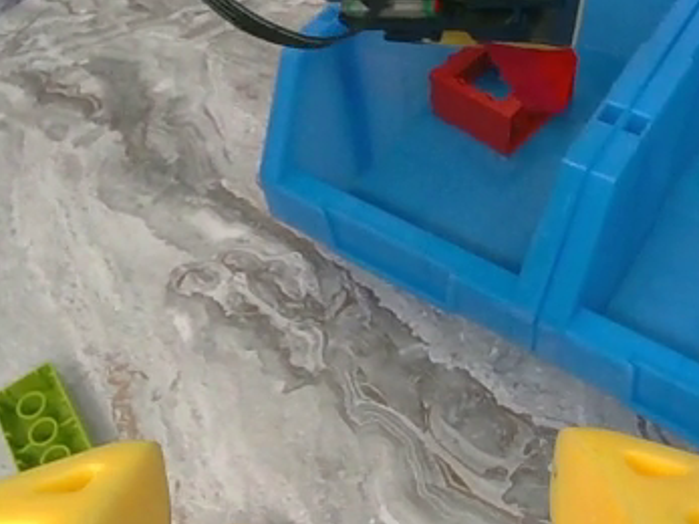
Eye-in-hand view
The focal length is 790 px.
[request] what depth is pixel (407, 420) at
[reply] 366 mm.
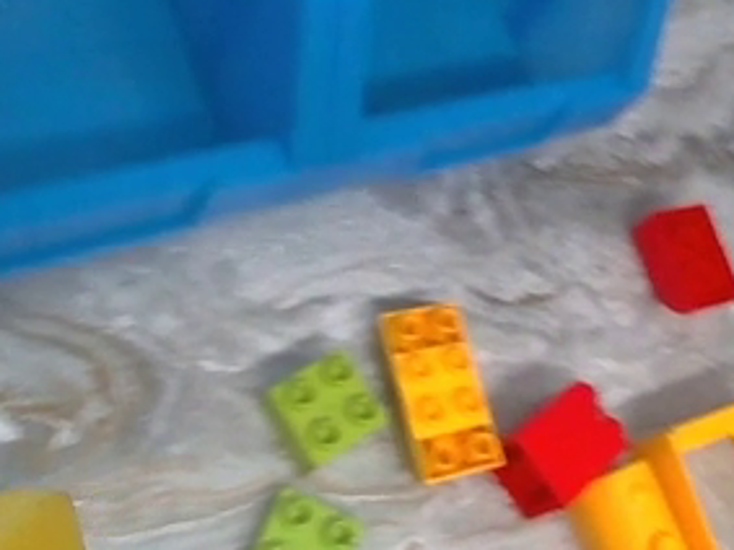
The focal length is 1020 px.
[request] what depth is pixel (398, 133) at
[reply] 351 mm.
